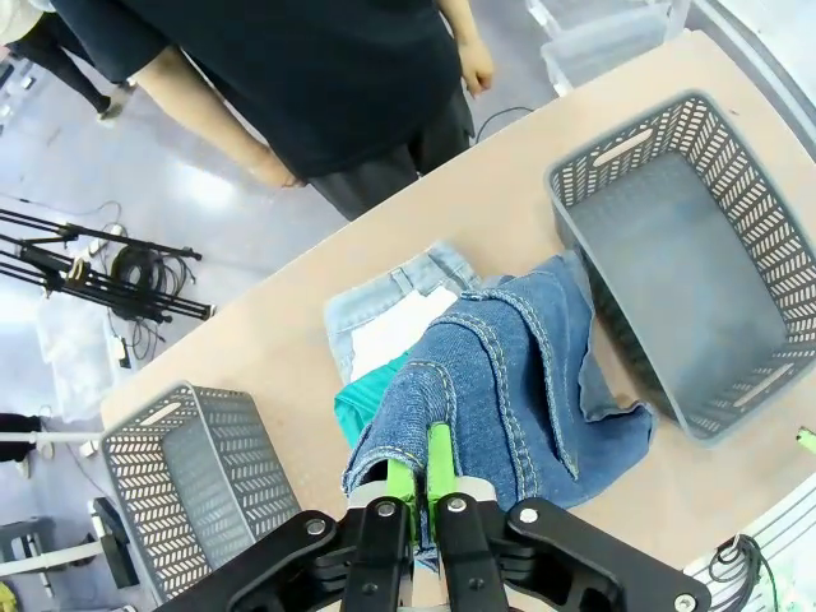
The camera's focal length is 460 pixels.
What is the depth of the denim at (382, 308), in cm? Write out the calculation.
True size ≈ 18.7 cm
Edges: (331, 347), (457, 252)
Size in pixels = √((457 − 331)² + (347 − 252)²) = 158 px
Distance from the camera = focal length × true size ÷ size in pixels = 460 × 18.7 ÷ 158 = 54.4 cm
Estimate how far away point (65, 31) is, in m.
1.668
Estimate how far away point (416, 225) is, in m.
0.579
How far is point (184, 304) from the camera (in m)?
1.659
